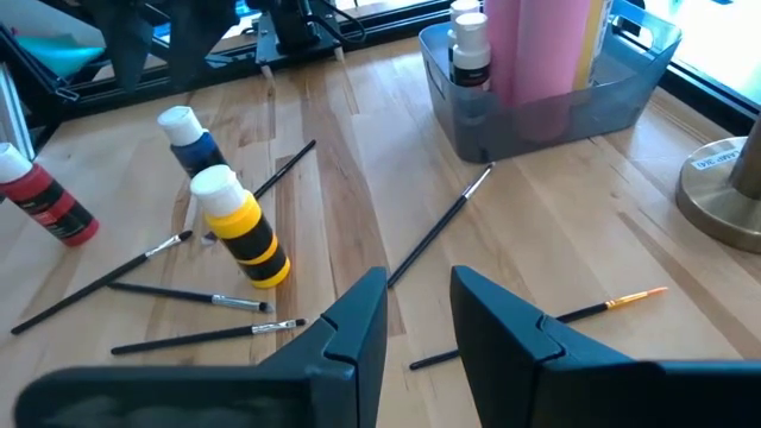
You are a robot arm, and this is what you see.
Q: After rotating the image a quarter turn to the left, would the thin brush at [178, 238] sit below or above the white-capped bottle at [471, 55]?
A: below
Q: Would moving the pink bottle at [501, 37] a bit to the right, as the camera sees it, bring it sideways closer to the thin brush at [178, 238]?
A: no
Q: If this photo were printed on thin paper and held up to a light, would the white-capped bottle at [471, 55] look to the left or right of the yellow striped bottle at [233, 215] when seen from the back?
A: left
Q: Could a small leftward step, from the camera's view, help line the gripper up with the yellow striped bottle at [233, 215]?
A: yes
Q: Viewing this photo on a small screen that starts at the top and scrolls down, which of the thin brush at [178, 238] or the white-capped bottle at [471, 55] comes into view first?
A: the white-capped bottle
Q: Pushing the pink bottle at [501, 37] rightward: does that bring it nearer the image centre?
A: no
